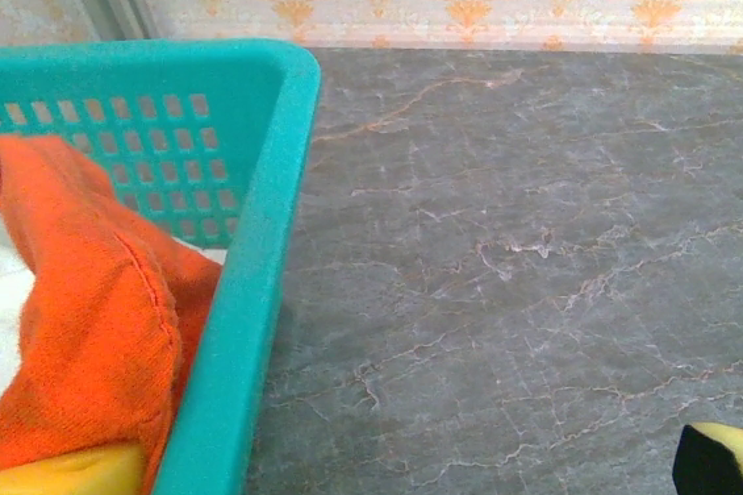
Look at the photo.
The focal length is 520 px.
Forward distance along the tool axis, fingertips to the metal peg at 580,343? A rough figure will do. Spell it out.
no metal peg in view
What lateral correction lines the TCP up with the teal basket at 262,273? A rough figure will do. Spell it out.
four centimetres to the left
